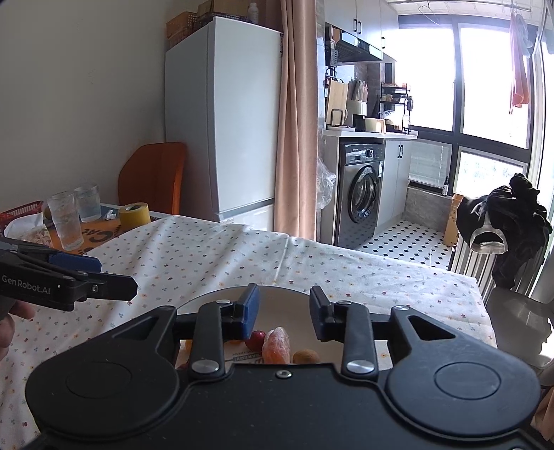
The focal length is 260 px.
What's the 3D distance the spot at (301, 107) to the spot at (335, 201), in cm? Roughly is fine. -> 71
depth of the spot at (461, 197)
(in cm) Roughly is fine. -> 203
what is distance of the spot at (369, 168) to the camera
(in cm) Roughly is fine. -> 186
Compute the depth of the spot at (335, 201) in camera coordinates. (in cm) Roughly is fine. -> 170
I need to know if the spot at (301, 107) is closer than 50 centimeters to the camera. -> no
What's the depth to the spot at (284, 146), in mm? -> 1262
